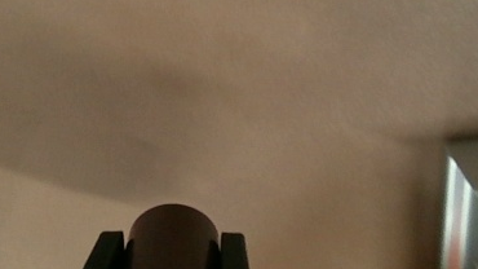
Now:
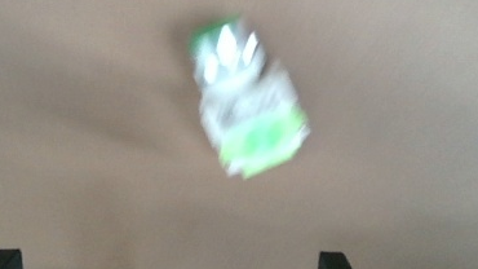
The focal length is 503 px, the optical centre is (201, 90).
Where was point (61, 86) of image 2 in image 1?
out of view
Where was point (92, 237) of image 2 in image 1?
[94, 1]
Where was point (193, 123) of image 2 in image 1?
out of view
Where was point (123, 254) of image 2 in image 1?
[143, 28]
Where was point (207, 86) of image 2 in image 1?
out of view
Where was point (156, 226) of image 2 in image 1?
out of view
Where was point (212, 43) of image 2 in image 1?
out of view
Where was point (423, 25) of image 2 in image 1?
out of view
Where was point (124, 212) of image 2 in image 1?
out of view
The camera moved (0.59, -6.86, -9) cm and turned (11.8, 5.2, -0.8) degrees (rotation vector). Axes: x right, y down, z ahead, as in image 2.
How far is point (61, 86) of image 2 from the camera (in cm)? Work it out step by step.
Match in image 1: out of view, so can't triangulate
Estimated depth: about 22.6 cm
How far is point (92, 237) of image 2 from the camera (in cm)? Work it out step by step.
Match in image 1: (94, 1)
Lens distortion: small
Without the rotation = (94, 1) rotated by (-11.8, -5.2, 0.8) degrees = (48, 103)
Parallax in y = 103 - 237 = -134 px
Pixels from centre = 103 - 90 = 13 px
Depth = (focal length * move down - pixels from centre * move ahead) / parallax = (503 * (-6.86) - 13 * (-9)) / (-134) = (-3450.58 - (-117)) / (-134) = -3333.58 / (-134) = 24.9 cm
